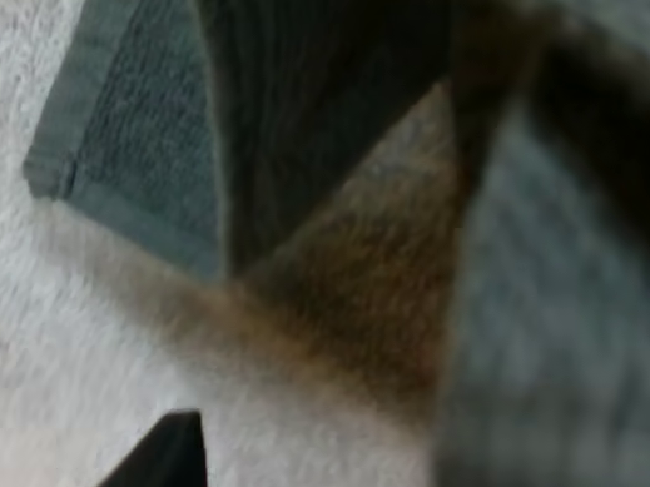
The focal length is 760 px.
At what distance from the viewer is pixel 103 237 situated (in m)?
0.203

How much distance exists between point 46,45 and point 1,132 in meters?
0.026

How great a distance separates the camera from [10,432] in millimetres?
212

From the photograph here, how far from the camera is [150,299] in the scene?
0.203 meters

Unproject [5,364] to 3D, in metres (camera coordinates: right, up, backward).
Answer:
(-0.088, -0.034, -0.210)

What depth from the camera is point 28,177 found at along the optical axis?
0.199m

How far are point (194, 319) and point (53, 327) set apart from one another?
0.130ft

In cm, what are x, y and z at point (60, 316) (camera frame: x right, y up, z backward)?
(-7.2, -2.0, -20.6)

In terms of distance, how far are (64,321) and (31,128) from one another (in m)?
0.052

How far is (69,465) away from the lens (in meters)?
0.211

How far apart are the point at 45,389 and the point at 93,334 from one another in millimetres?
22

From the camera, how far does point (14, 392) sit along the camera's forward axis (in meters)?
0.211

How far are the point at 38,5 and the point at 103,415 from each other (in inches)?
4.29

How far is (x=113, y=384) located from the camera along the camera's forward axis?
0.207 metres

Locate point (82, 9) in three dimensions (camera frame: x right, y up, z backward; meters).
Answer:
(-0.060, 0.058, -0.191)

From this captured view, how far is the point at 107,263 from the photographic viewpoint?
203 mm

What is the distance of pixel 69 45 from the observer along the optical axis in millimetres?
192

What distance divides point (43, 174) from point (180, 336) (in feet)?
0.181
